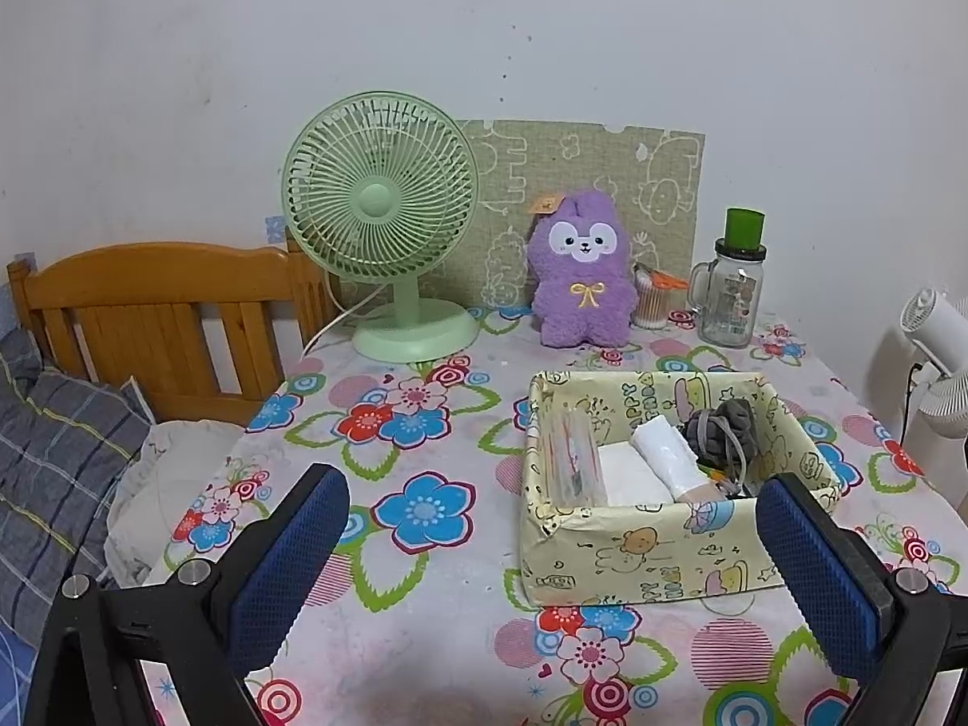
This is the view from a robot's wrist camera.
Based on the photo, is the purple plush toy too wide to grip with fingers that open to 320 mm?
1. Yes
2. No
=> 2
Moving the green lid horizontally to reach the green desk fan: right or left?
1. right
2. left
=> 2
in this photo, which way does the wooden headboard seen at <160, 314> have to slide to end up at the white roll: right or left?
1. left
2. right
=> 2
To get the purple plush toy over to the wooden headboard seen at <160, 314>, would it have to go right or left in the image?
1. right
2. left
=> 2
would the wooden headboard seen at <160, 314> travel farther from the camera or closer to it on its way to the white roll?
1. farther
2. closer
=> 2
If the green desk fan were slid to the white roll, which way would it move in the image, down or up?
1. up
2. down
=> 2
Depth relative to the camera, the green desk fan vs the wooden headboard seen at <160, 314>: closer or farther?
1. farther
2. closer
=> 2
which direction does the pale yellow cartoon-print box seen at <672, 557> have to move sideways to be centered in the pic?
1. right
2. left
=> 2
